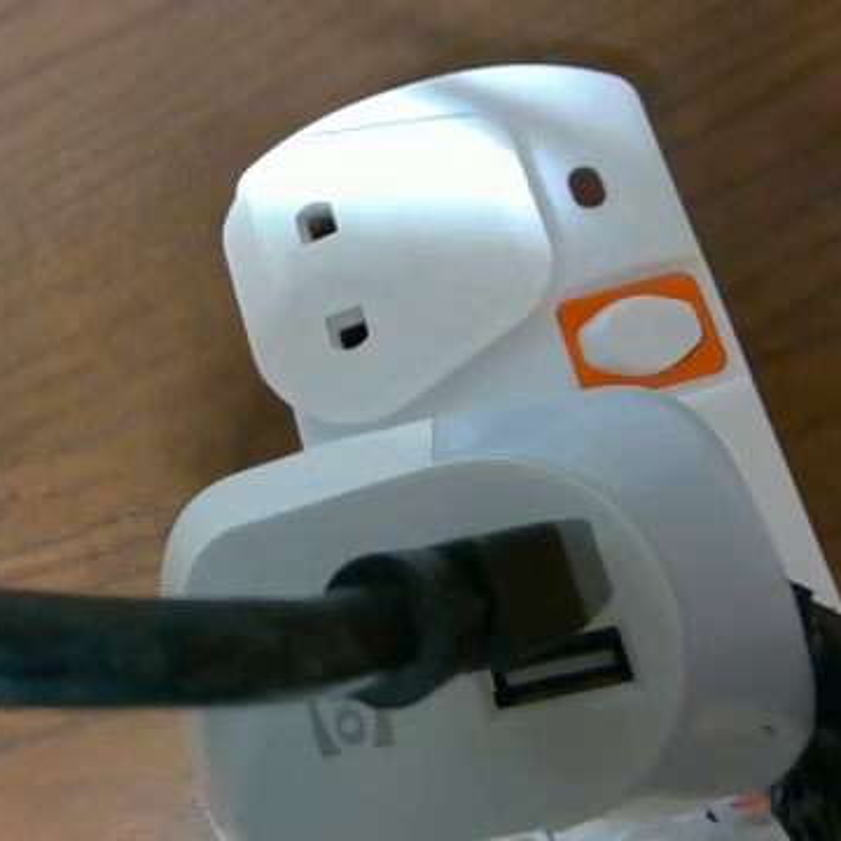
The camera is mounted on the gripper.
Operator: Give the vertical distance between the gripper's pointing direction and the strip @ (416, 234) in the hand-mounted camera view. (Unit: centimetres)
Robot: up 4.9 cm
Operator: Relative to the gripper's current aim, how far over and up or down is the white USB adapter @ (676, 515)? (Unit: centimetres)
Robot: right 3.5 cm / up 3.2 cm
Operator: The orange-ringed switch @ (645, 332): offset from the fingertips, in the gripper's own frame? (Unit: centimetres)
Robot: right 4.6 cm / up 3.8 cm / forward 3.0 cm
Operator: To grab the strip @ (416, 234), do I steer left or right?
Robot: right
